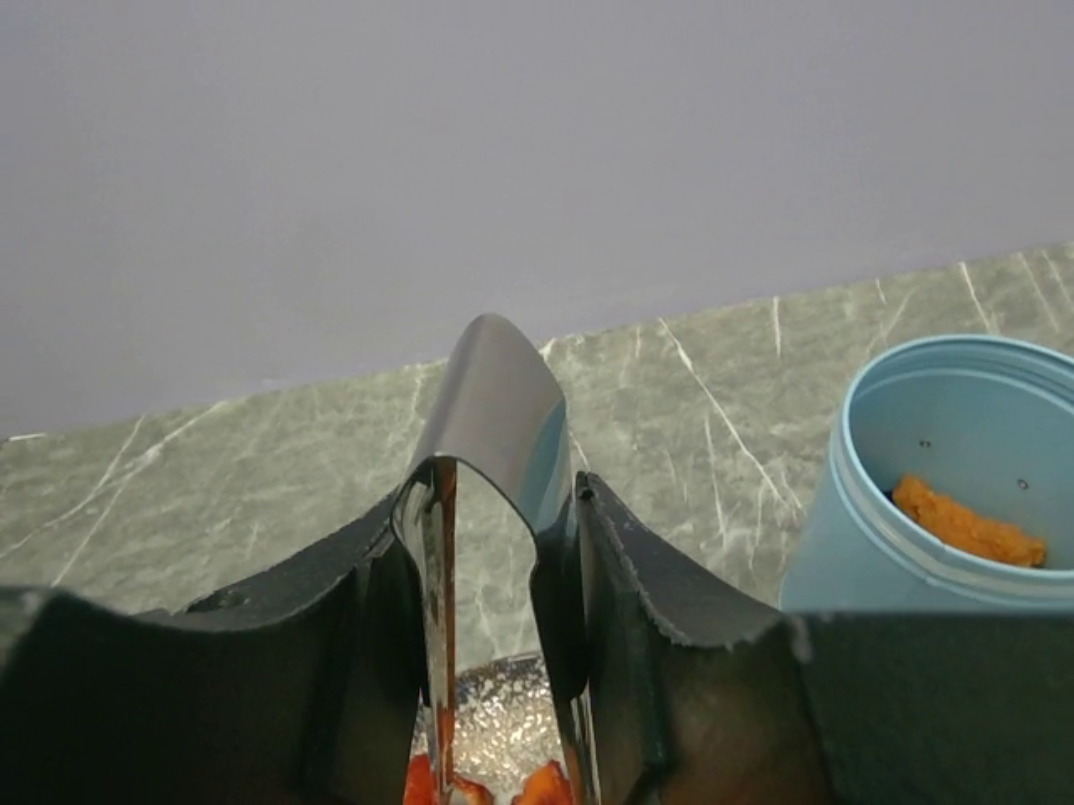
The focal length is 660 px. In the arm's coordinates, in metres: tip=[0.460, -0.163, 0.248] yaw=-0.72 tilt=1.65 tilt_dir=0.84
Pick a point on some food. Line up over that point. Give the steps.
Food: pixel (985, 537)
Going straight down, the gripper lands at: (577, 775)
Error right in the picture ≈ 0.190 m
Error up in the picture ≈ 0.070 m
Picture right, in the arm's axes = (cos(yaw), sin(yaw)) = (cos(-0.72), sin(-0.72)) = (0.752, -0.659)
Picture up, in the arm's axes = (-sin(yaw), cos(yaw)) = (0.659, 0.752)
Move = error right × picture right + error up × picture up = 0.190 × (0.752, -0.659) + 0.070 × (0.659, 0.752) = (0.189, -0.073) m
New position = tip + move = (0.460, -0.163) + (0.189, -0.073) = (0.649, -0.236) m
Length of the move = √(0.189² + (-0.073)²) = 0.203 m
Lined up already (within 0.02 m)? 0.203 ≥ 0.02, so no
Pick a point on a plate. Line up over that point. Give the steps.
Plate: pixel (505, 716)
Going straight down, the gripper lands at: (577, 775)
Error right in the picture ≈ -0.034 m
Error up in the picture ≈ 0.023 m
Picture right, in the arm's axes = (cos(yaw), sin(yaw)) = (cos(-0.72), sin(-0.72)) = (0.752, -0.659)
Picture up, in the arm's axes = (-sin(yaw), cos(yaw)) = (0.659, 0.752)
Move = error right × picture right + error up × picture up = -0.034 × (0.752, -0.659) + 0.023 × (0.659, 0.752) = (-0.010, 0.040) m
New position = tip + move = (0.460, -0.163) + (-0.010, 0.040) = (0.450, -0.123) m
Length of the move = √((-0.010)² + 0.040²) = 0.041 m
Lined up already (within 0.02 m)? 0.041 ≥ 0.02, so no
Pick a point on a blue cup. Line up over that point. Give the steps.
Blue cup: pixel (967, 415)
Going straight down, the gripper lands at: (577, 775)
Error right in the picture ≈ 0.183 m
Error up in the picture ≈ 0.107 m
Picture right, in the arm's axes = (cos(yaw), sin(yaw)) = (cos(-0.72), sin(-0.72)) = (0.752, -0.659)
Picture up, in the arm's axes = (-sin(yaw), cos(yaw)) = (0.659, 0.752)
Move = error right × picture right + error up × picture up = 0.183 × (0.752, -0.659) + 0.107 × (0.659, 0.752) = (0.208, -0.040) m
New position = tip + move = (0.460, -0.163) + (0.208, -0.040) = (0.668, -0.203) m
Length of the move = √(0.208² + (-0.040)²) = 0.212 m
Lined up already (within 0.02 m)? 0.212 ≥ 0.02, so no
